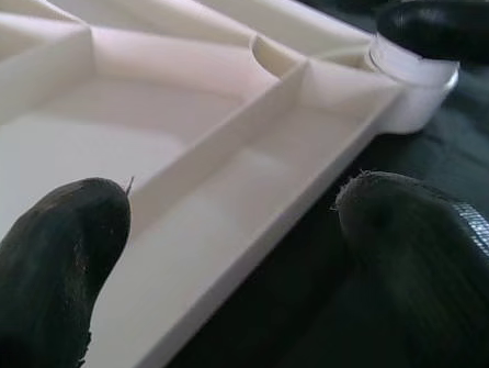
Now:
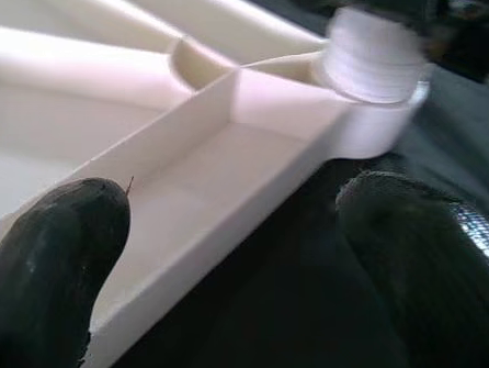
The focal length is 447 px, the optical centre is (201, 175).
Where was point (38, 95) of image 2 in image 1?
[137, 84]
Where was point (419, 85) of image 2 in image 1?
[462, 73]
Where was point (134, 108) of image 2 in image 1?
[221, 94]
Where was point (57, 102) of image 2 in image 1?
[154, 90]
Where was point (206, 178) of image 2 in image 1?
[290, 151]
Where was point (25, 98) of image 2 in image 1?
[127, 87]
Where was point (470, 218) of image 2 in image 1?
on the gripper
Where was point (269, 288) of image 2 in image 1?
[349, 239]
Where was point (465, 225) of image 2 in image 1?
on the gripper
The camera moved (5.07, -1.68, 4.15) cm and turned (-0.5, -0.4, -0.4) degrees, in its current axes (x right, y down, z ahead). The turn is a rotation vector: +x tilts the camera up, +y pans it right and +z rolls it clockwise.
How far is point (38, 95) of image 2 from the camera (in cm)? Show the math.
In image 1: (137, 84)
Lens distortion: small
With the camera's turn undone = (137, 84) rotated by (0.5, 0.4, 0.4) degrees = (141, 80)
Shift in x = 141 − 38 = 103 px
Pixels from centre = 141 − 201 = -60 px
Depth = (focal length × move right − pixels from centre × move ahead) / shift = (447 × 5.07 − (-60) × 4.15) / 103 = (2266.29 − (-249)) / 103 = 2515.29 / 103 = 24.4 cm
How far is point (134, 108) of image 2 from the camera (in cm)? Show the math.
In image 1: (221, 94)
Lens distortion: small
With the camera's turn undone = (221, 94) rotated by (0.5, 0.4, 0.4) degrees = (225, 90)
Shift in x = 225 − 134 = 91 px
Pixels from centre = 225 − 201 = 24 px
Depth = (focal length × move right − pixels from centre × move ahead) / shift = (447 × 5.07 − 24 × 4.15) / 91 = (2266.29 − 99.6) / 91 = 2166.69 / 91 = 23.8 cm
